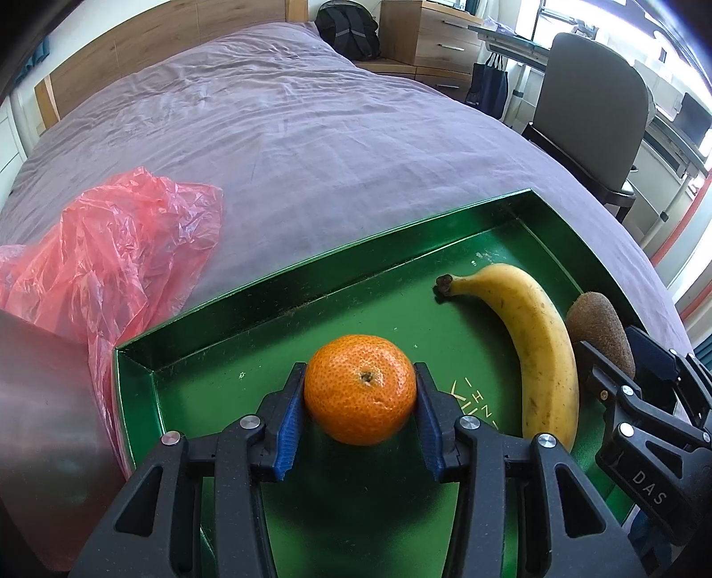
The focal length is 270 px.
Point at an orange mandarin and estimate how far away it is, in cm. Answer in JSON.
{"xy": [361, 389], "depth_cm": 8.9}
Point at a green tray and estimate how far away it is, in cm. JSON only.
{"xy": [312, 267], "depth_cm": 13.1}
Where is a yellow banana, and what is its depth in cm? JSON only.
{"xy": [543, 343], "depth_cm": 11.1}
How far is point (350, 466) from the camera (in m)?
0.107
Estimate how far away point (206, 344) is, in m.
0.131
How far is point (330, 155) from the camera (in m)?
0.217
